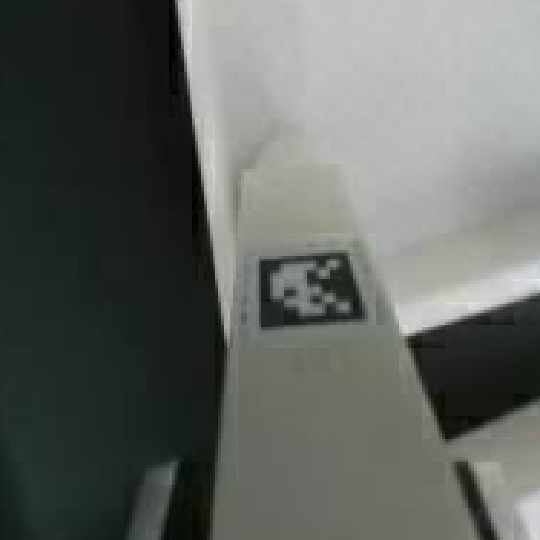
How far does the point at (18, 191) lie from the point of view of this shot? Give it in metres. Maybe 0.168 metres.
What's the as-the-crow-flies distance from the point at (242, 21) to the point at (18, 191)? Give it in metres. 0.088 metres or so.
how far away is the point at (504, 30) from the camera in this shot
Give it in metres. I'd estimate 0.159 metres.
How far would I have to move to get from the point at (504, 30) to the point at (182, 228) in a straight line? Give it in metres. Around 0.124 metres.
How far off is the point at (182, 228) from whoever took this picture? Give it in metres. 0.172 metres.
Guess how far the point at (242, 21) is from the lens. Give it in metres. About 0.152 metres.
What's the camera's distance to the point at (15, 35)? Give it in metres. It's roughly 0.157 metres from the lens.
